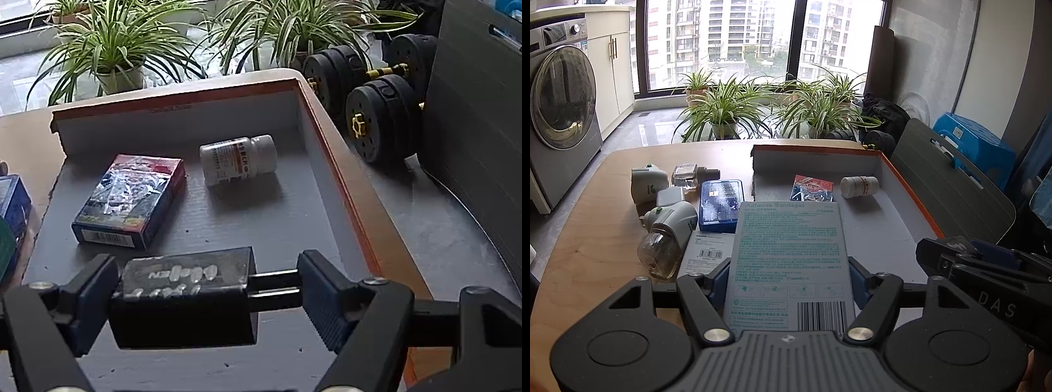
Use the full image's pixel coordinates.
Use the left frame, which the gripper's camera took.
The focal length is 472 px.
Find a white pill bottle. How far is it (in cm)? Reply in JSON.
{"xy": [239, 156], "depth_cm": 36.2}
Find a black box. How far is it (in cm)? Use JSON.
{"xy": [183, 301], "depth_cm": 11.3}
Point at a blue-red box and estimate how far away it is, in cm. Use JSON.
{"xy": [133, 199], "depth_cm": 34.6}
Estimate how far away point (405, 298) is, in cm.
8.2
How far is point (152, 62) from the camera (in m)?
1.339
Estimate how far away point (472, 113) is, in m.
0.753
